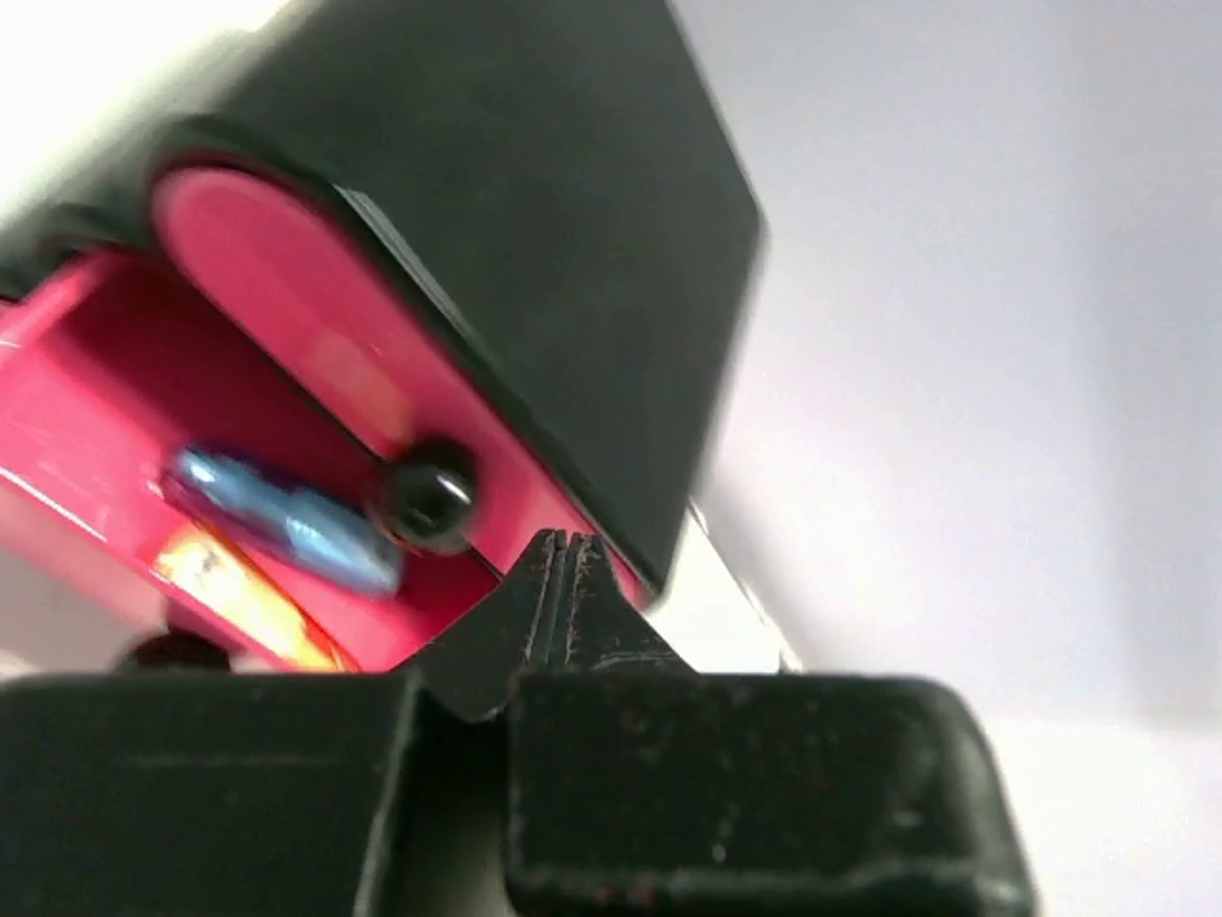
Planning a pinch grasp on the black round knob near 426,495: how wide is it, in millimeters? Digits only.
26
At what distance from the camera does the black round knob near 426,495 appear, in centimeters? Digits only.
19.3
